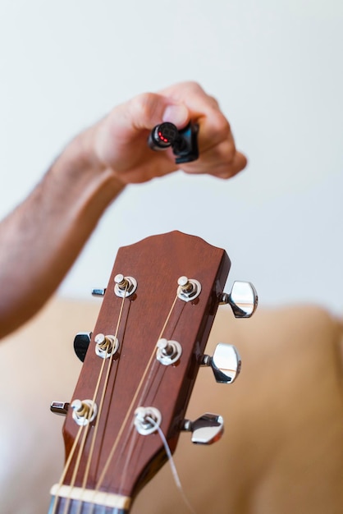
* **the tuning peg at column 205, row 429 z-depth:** 19.4 in
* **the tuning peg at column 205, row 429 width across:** 0.7 in
